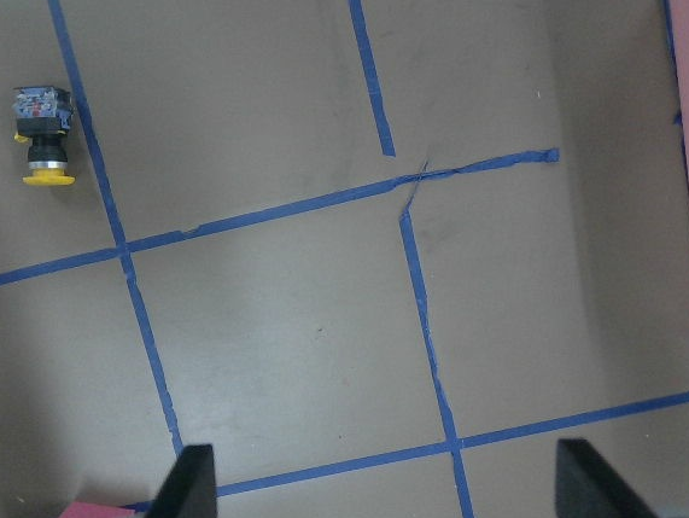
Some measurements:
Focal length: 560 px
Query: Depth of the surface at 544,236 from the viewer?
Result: 47.0 cm
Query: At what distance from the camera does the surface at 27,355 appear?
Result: 50.4 cm
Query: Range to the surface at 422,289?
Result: 48.0 cm
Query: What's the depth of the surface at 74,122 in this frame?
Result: 47.1 cm
